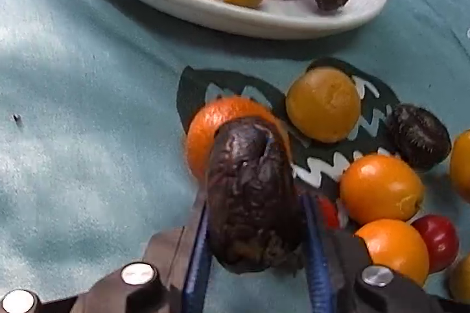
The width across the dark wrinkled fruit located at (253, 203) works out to 2 cm.
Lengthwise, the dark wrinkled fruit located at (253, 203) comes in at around 4 cm.
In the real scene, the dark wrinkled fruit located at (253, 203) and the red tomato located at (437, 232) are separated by 11 cm, point to point.
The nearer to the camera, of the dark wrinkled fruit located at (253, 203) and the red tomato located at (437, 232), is the dark wrinkled fruit.
